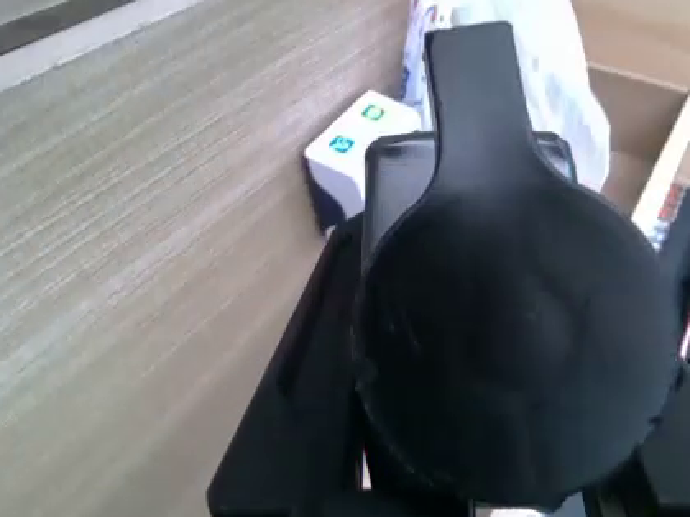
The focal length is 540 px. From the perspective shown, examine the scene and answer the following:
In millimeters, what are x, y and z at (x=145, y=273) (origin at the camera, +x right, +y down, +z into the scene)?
(-122, 9, 347)

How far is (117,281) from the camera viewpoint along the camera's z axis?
13.10 inches

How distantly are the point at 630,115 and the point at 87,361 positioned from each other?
881 millimetres

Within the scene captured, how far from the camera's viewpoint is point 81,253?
0.304m

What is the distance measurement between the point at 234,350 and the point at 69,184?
8.80 inches

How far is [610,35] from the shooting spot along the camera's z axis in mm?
830

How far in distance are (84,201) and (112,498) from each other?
24.7 centimetres

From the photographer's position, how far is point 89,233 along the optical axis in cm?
30.3

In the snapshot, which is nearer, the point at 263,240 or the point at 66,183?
the point at 66,183

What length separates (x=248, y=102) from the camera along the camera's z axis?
1.162ft

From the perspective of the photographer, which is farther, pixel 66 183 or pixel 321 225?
pixel 321 225

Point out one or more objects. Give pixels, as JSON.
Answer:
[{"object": "dark package", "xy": [506, 296]}]

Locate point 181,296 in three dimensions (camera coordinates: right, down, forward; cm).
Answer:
(-11.1, 2.6, 38.3)

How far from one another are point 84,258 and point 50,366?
68mm

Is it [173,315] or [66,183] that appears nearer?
[66,183]

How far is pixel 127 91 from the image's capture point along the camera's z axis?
284 mm

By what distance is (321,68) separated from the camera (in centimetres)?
40.0

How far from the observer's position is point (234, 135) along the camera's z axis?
1.172 ft
